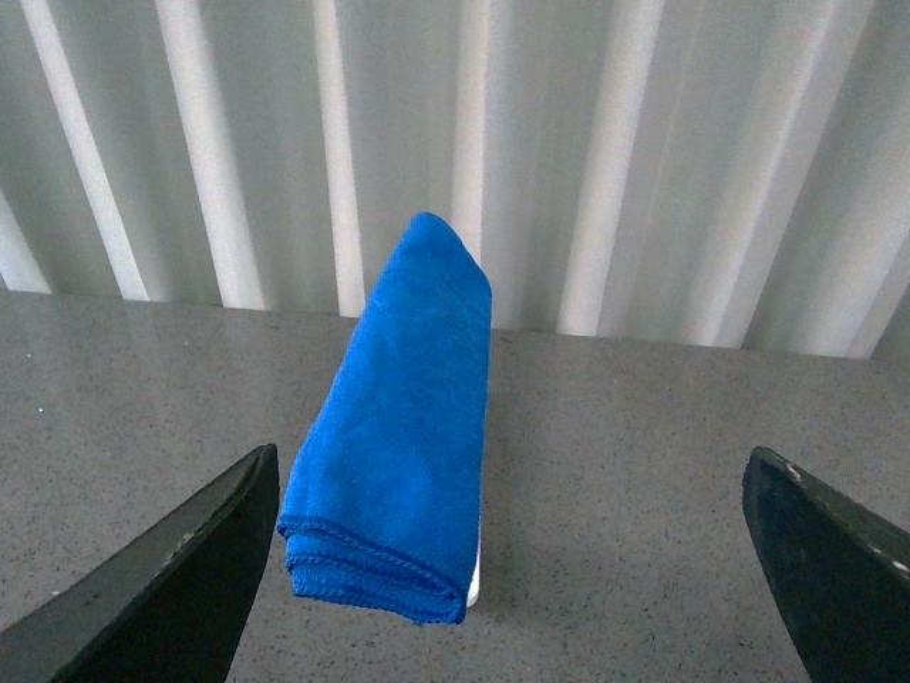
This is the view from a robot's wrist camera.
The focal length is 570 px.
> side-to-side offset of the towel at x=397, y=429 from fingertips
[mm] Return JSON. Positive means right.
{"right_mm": -40}
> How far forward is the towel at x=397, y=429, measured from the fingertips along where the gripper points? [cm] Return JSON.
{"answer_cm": 17.1}
